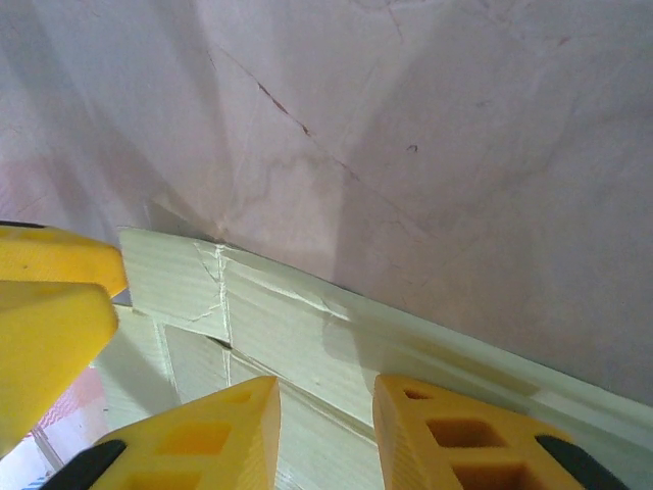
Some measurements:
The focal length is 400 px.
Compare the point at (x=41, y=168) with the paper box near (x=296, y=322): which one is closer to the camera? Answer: The paper box near (x=296, y=322) is nearer the lens.
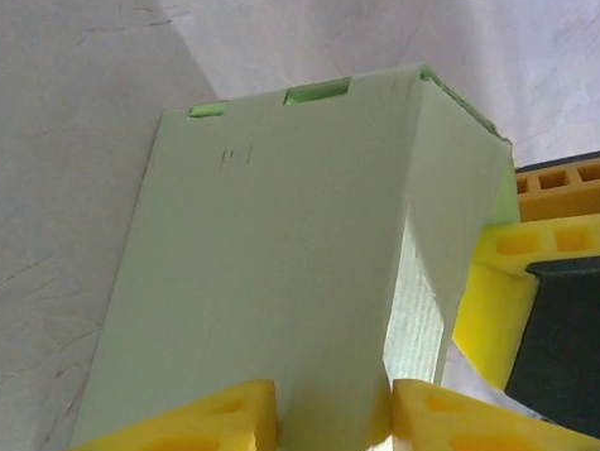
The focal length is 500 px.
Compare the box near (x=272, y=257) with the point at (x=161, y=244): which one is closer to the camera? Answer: The box near (x=272, y=257) is nearer the lens.
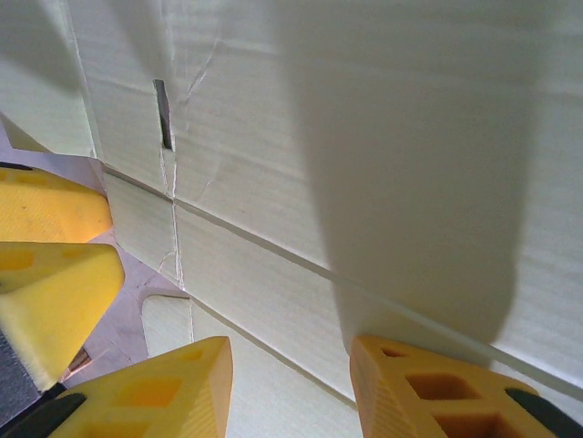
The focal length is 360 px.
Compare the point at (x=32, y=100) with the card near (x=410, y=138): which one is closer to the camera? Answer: The card near (x=410, y=138) is nearer the lens.
